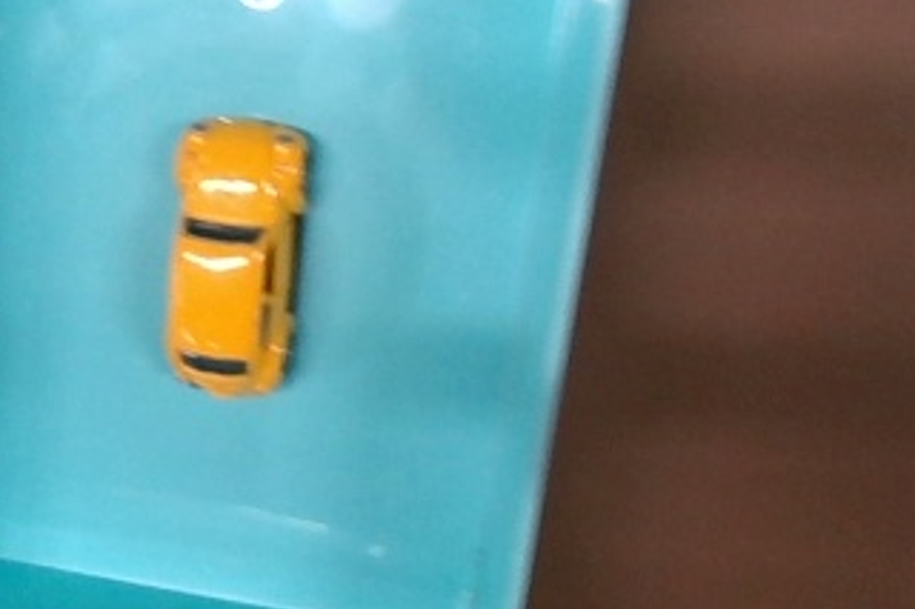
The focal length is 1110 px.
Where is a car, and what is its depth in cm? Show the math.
Pixel: (233, 250)
Endpoints: (221, 396), (246, 120)
Apparent size = √((246 − 221)² + (396 − 120)²) = 277 px
Real size ≈ 10.4 cm
Depth = focal length × real size / apparent size = 1110 × 10.4 / 277 = 41.7 cm
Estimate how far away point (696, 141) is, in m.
0.396
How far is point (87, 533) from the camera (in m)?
0.474
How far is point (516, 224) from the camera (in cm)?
41.4
